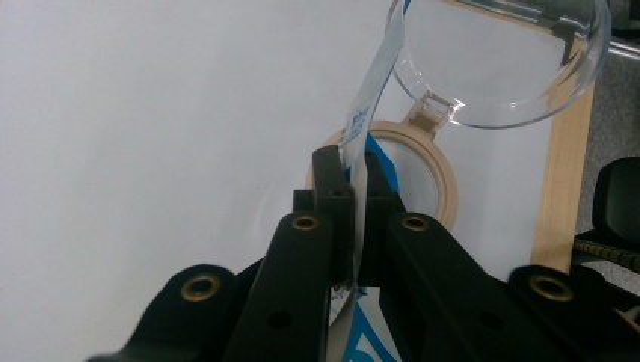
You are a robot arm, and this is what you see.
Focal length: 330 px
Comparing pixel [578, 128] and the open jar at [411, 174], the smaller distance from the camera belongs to the open jar at [411, 174].
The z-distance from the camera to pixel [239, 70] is 28.6 cm.
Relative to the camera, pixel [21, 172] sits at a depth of 25.5 cm.
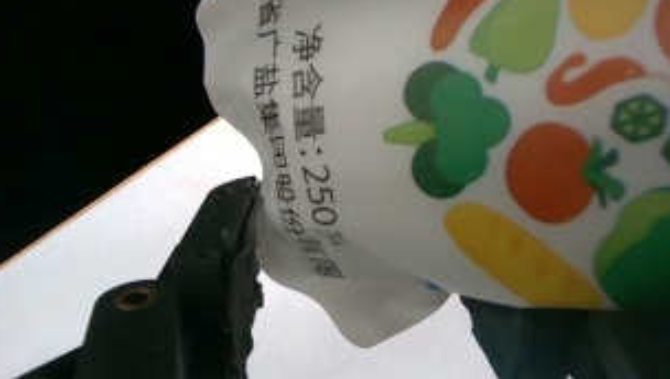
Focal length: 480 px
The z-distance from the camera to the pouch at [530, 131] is 6.2 cm.
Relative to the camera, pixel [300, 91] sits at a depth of 7.5 cm.
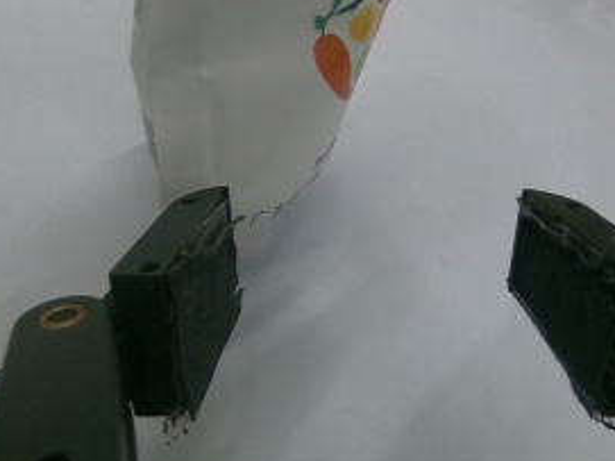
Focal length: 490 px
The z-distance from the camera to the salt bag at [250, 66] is 9.8 cm.
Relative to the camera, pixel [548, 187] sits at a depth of 18.4 cm.
